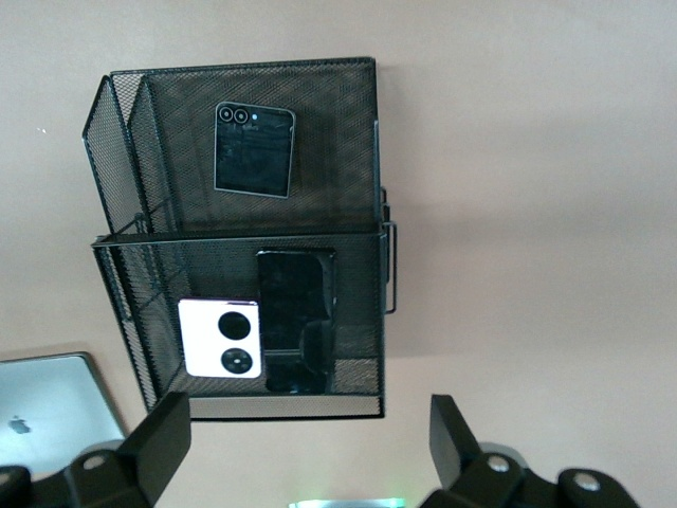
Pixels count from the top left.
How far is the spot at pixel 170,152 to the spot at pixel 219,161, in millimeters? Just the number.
108
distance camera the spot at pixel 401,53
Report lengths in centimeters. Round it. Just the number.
42
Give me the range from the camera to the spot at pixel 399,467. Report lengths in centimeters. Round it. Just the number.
65
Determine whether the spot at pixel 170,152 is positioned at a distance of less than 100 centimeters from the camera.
Yes.
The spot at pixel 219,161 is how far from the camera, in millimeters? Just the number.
392
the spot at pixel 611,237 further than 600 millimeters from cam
No.
